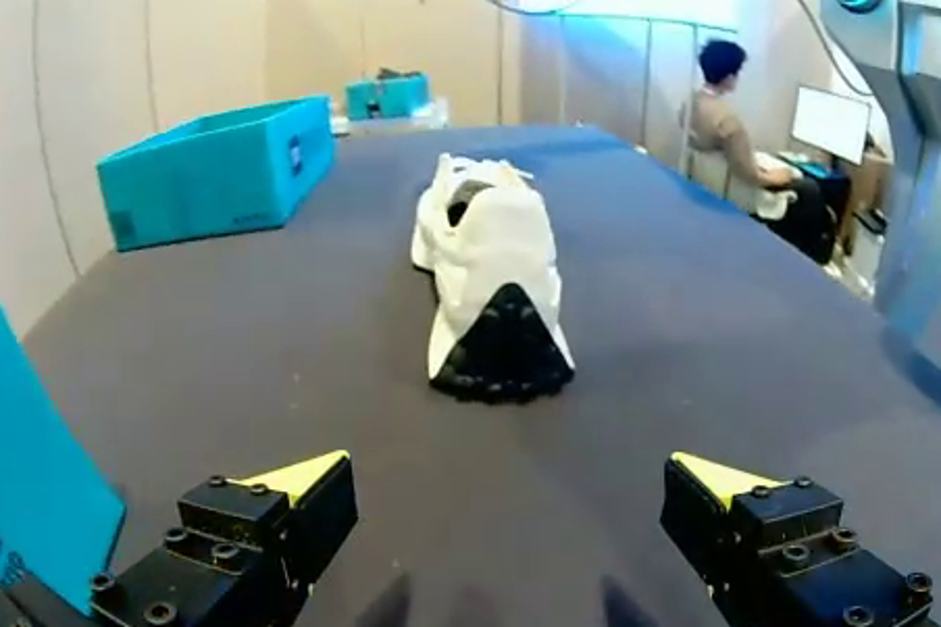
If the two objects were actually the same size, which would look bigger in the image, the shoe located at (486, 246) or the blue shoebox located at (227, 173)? the shoe
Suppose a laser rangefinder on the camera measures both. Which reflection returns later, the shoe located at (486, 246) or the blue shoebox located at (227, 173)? the blue shoebox
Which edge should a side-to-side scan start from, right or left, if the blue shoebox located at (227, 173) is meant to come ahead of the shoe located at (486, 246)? left
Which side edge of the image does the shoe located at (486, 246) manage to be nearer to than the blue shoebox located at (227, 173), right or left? right
